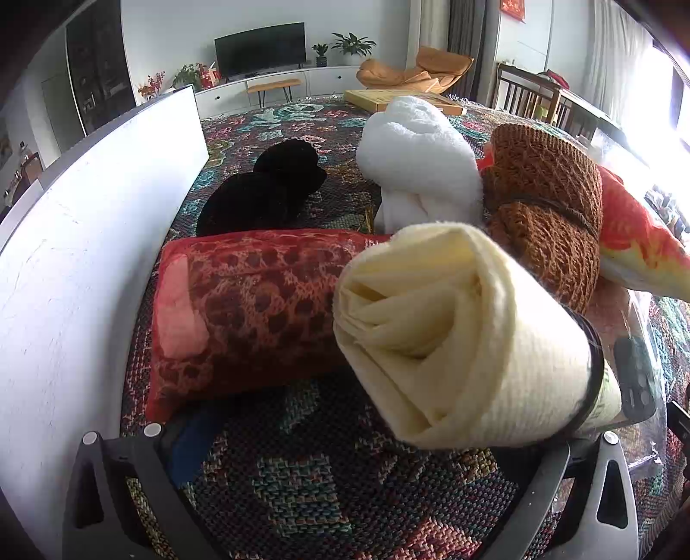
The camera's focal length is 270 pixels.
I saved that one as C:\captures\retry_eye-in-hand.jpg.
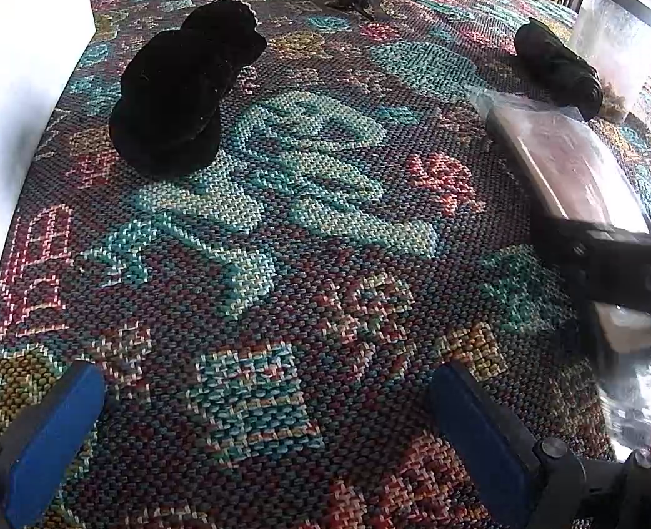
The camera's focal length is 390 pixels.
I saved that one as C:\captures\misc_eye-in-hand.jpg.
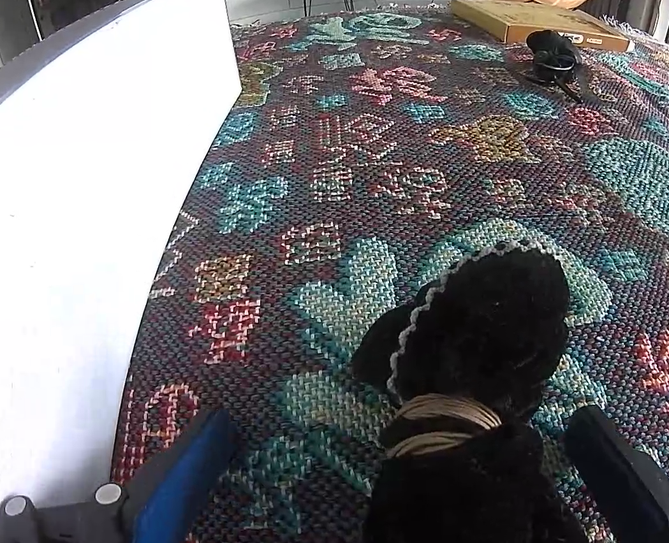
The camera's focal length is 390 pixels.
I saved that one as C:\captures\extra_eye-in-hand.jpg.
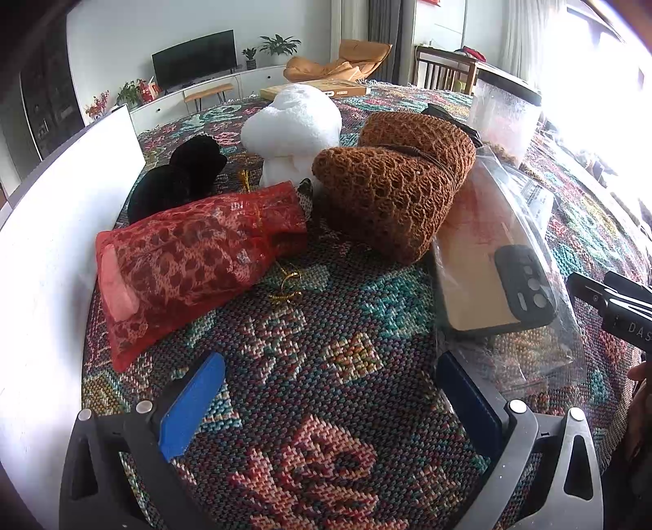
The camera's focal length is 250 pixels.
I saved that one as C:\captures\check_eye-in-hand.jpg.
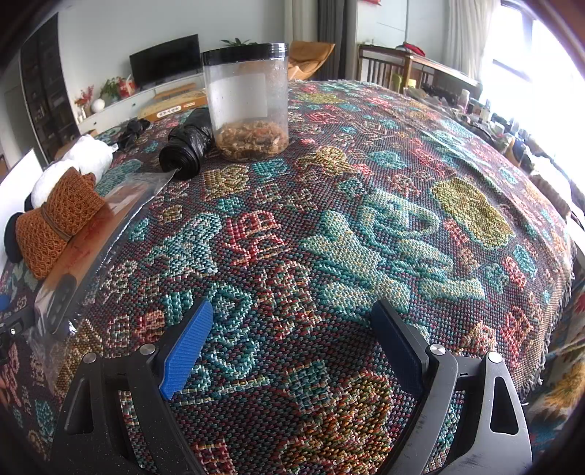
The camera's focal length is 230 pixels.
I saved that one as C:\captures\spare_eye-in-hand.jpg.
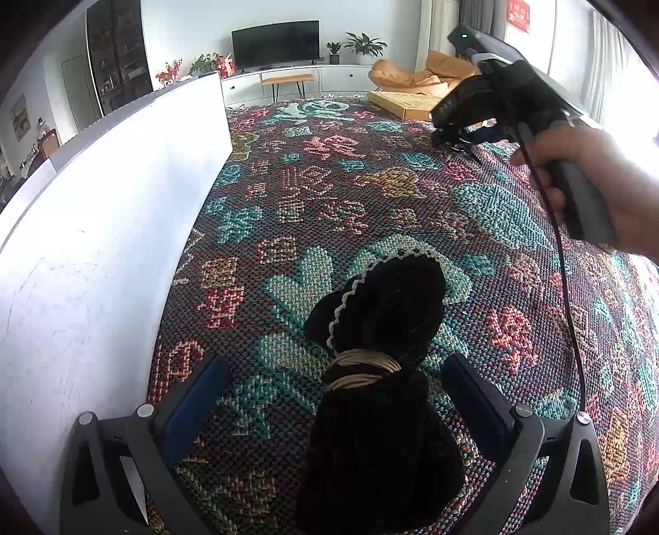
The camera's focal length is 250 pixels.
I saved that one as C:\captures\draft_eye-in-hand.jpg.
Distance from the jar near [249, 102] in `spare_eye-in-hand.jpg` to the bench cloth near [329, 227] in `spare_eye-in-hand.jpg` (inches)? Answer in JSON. {"answer_in": 5.3}
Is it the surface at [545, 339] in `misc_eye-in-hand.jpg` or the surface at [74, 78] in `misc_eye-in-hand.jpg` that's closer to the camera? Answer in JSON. {"answer": "surface at [545, 339] in `misc_eye-in-hand.jpg`"}
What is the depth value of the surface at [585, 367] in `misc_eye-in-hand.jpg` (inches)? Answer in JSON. {"answer_in": 4.9}
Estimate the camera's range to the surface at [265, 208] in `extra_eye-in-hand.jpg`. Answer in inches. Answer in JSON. {"answer_in": 6.9}
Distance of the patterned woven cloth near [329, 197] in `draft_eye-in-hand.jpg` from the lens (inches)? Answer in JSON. {"answer_in": 7.2}
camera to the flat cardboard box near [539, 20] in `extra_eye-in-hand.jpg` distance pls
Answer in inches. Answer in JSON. {"answer_in": 12.2}
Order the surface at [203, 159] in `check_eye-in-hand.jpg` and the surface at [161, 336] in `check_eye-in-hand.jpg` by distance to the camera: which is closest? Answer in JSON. {"answer": "surface at [161, 336] in `check_eye-in-hand.jpg`"}
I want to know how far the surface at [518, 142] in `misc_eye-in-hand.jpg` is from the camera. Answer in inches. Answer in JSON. {"answer_in": 7.2}
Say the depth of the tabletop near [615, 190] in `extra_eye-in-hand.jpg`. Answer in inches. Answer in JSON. {"answer_in": 6.3}
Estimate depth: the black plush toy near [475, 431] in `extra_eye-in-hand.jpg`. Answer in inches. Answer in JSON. {"answer_in": 3.0}
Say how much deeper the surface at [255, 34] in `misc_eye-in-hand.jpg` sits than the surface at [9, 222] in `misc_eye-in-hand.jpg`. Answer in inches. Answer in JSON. {"answer_in": 2.1}
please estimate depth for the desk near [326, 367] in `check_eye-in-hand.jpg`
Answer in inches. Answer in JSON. {"answer_in": 4.3}
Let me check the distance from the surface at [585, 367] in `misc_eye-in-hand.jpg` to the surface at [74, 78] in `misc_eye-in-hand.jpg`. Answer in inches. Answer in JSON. {"answer_in": 13.0}
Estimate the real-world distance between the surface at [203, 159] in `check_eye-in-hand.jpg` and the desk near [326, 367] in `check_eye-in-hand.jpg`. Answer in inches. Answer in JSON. {"answer_in": 6.9}
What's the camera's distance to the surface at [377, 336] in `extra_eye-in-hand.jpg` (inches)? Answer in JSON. {"answer_in": 4.4}
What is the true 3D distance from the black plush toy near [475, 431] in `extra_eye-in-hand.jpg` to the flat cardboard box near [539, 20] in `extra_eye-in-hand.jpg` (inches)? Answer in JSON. {"answer_in": 16.6}
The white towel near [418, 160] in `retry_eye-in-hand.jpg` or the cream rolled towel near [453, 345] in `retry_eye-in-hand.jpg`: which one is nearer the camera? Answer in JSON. {"answer": "cream rolled towel"}
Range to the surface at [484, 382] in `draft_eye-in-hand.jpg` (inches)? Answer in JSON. {"answer_in": 3.1}
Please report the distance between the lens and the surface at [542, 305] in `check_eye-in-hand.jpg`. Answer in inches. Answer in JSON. {"answer_in": 4.0}
